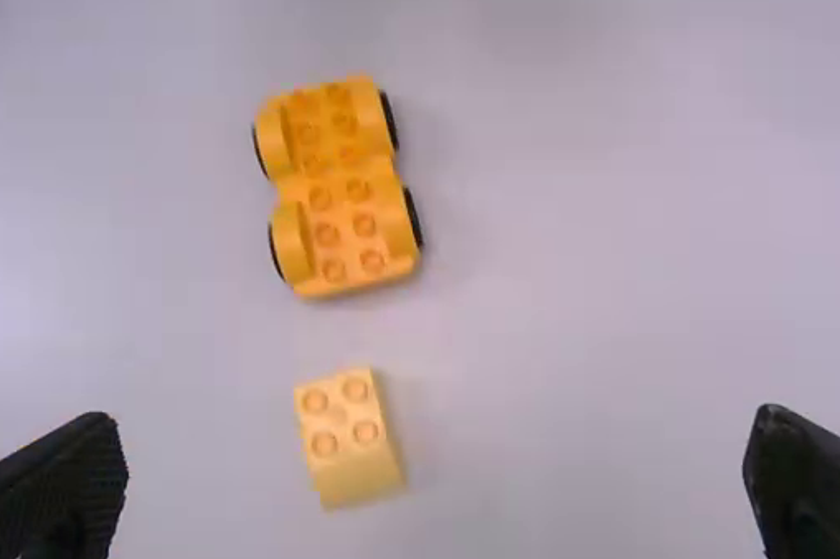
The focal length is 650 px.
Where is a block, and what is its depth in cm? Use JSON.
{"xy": [347, 439], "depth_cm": 24.0}
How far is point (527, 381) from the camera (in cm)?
26.2
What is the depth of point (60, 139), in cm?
31.4
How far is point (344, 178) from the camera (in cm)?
27.2
